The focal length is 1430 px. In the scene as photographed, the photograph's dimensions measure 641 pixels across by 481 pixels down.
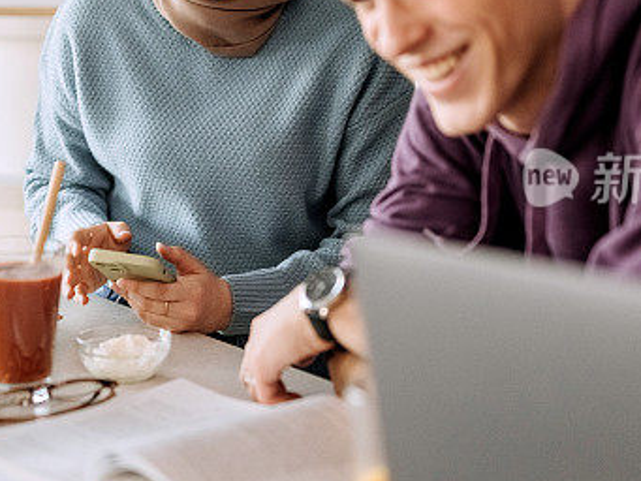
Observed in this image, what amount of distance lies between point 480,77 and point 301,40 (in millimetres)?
855

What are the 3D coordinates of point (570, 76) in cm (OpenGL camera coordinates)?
(21, 14, -123)

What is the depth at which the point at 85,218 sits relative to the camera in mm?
2041

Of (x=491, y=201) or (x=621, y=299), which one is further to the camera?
(x=491, y=201)

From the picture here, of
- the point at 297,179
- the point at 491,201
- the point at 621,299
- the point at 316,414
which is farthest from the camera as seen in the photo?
the point at 297,179

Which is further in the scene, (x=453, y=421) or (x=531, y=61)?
(x=531, y=61)

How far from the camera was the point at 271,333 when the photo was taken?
140 centimetres

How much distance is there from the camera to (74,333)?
5.46 ft

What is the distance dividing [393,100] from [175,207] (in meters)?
0.35

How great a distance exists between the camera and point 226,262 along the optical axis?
2.05 m

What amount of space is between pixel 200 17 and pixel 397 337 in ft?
4.23

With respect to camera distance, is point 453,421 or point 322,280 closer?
point 453,421

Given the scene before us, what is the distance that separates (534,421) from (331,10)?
1.37 m

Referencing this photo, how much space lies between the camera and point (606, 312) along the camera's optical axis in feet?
2.48

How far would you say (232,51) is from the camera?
2.08 m

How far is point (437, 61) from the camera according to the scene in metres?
1.24

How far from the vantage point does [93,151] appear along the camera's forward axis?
2155 mm

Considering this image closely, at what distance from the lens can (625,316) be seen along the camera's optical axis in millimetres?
749

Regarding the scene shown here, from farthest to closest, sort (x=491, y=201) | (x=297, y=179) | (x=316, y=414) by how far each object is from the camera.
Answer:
(x=297, y=179) > (x=491, y=201) > (x=316, y=414)

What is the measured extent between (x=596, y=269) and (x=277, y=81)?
2.96 feet

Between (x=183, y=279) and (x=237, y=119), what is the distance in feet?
1.32

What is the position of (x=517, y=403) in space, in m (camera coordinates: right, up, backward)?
(0.11, -0.09, -0.81)

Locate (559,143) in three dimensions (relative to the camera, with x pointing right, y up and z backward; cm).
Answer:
(21, 9, -128)
